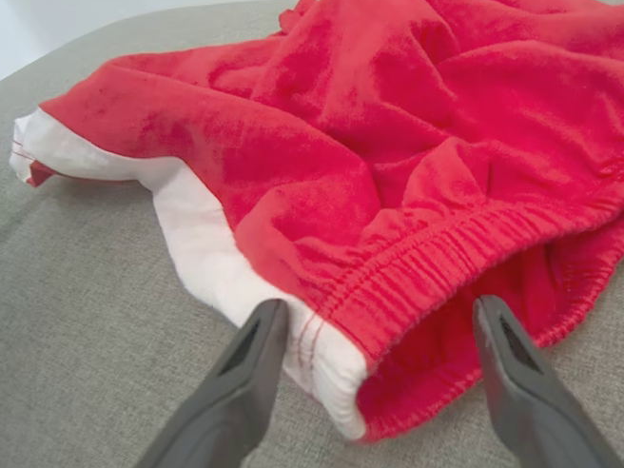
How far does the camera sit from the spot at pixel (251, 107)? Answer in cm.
19.6
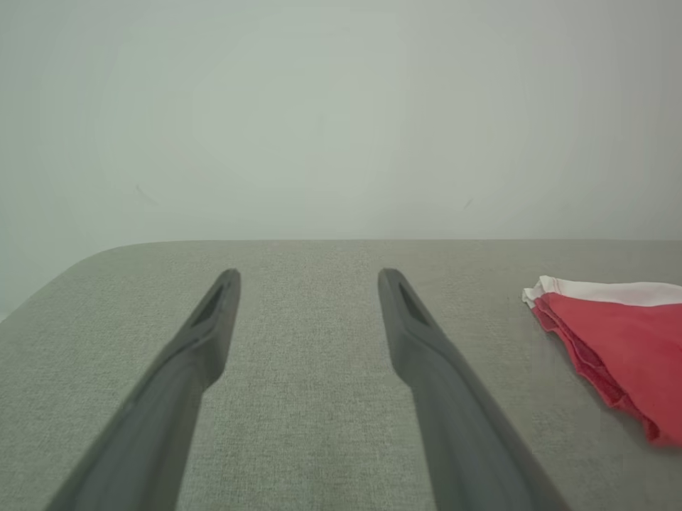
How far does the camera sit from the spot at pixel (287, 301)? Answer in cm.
33.3
